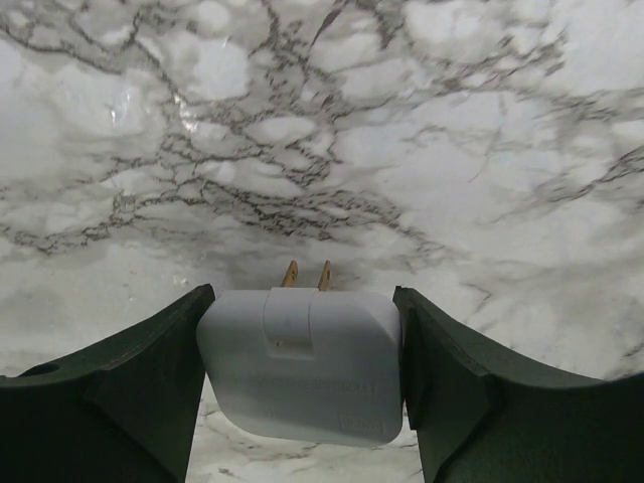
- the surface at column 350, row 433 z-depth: 12.5 cm
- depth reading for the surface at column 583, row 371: 21.4 cm
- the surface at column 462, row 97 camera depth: 15.9 cm
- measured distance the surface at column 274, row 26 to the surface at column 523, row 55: 9.9 cm
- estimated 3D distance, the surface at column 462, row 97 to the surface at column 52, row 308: 19.2 cm
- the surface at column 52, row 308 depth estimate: 16.6 cm
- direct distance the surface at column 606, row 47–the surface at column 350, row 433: 18.0 cm
